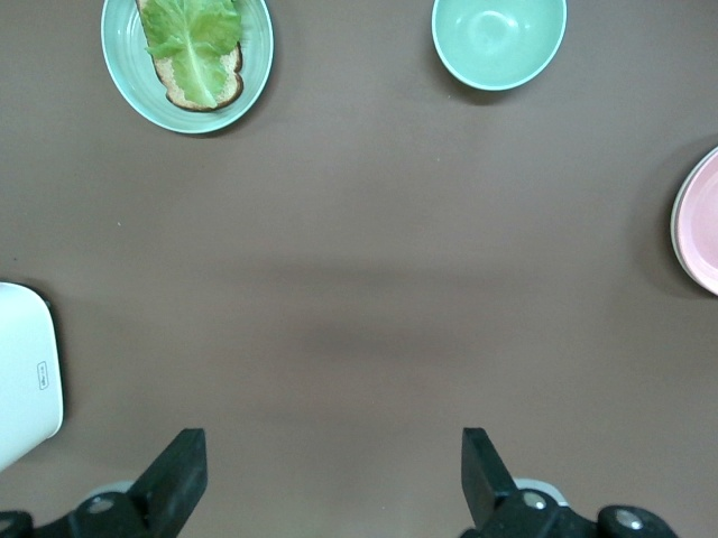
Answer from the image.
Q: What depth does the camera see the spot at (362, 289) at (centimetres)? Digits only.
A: 55.7
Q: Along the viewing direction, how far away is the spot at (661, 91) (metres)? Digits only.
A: 0.486
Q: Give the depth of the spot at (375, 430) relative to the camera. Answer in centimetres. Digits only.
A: 60.0
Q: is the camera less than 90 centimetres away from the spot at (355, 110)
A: yep
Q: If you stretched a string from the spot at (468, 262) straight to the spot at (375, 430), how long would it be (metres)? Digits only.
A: 0.264
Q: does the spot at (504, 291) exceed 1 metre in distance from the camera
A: nope
